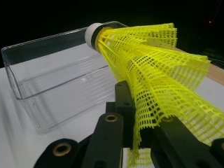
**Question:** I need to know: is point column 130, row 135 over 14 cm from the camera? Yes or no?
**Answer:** No.

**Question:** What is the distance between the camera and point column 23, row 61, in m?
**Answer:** That's 0.318 m.

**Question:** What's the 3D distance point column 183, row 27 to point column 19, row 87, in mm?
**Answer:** About 1432 mm, straight-line.

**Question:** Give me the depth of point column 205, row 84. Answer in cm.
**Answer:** Roughly 31.3 cm from the viewpoint.

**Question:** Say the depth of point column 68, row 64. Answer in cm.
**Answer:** 37.0 cm from the camera.

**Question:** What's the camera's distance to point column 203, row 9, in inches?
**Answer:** Approximately 50.9 in.

